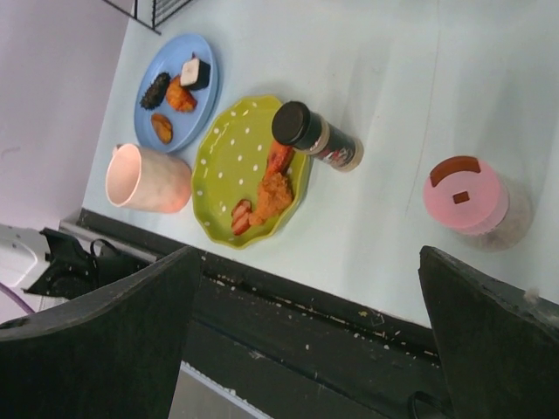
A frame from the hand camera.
> In this photo, does the surface at (x=100, y=184) lie less than 100 cm from the point the shot was taken from? Write 1 for yes and 0 for no.
1
> Quick check: how far is the pink-lidded jar @ (x=465, y=195) from the black rail @ (x=330, y=305)? [cm] Number only.
21.5
> Of the pink-lidded jar @ (x=465, y=195) and the black rail @ (x=330, y=305), which sits deeper in the scene?
black rail
